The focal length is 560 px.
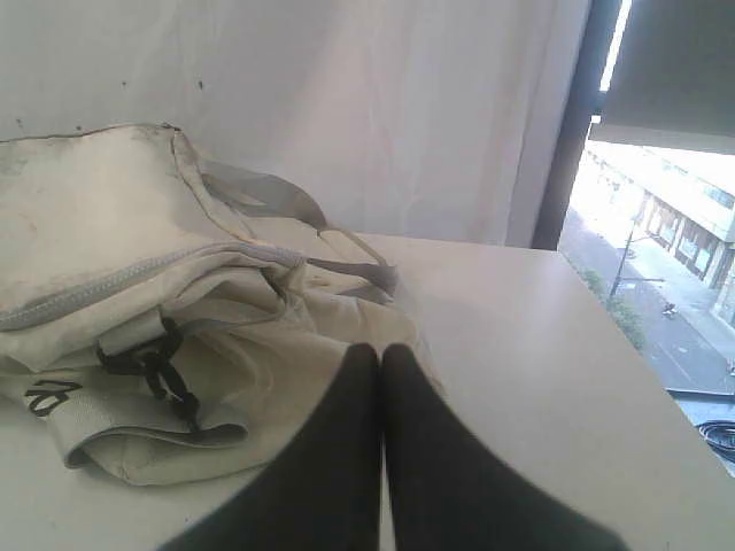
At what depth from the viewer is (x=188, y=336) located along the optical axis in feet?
1.196

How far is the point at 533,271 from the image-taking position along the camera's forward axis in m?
0.714

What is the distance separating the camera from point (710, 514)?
1.228 feet

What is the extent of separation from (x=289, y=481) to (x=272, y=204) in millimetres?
619

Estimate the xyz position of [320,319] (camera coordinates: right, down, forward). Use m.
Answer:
(-0.036, 0.055, 0.451)

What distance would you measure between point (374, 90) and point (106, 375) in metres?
0.513

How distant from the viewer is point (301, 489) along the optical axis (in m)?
0.069

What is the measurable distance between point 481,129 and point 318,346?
46.6 cm

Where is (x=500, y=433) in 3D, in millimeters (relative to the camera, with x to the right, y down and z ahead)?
(100, 136, 424)

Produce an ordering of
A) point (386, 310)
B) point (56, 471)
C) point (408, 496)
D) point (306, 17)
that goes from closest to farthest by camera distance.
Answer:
point (408, 496) < point (56, 471) < point (386, 310) < point (306, 17)

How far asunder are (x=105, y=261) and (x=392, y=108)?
18.69 inches

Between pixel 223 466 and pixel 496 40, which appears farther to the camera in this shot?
pixel 496 40

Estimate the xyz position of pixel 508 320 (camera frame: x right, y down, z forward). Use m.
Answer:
(0.147, 0.073, 0.586)

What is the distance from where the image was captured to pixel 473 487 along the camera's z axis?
68 mm

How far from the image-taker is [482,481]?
0.227 feet

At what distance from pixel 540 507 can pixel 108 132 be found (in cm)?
60.5

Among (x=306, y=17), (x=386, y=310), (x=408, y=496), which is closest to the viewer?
(x=408, y=496)

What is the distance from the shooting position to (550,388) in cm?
48.4

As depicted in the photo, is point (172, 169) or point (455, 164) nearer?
point (172, 169)

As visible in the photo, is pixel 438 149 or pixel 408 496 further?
pixel 438 149

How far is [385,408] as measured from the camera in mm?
94

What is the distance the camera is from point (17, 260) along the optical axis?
1.314 feet

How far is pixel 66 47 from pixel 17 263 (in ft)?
1.423
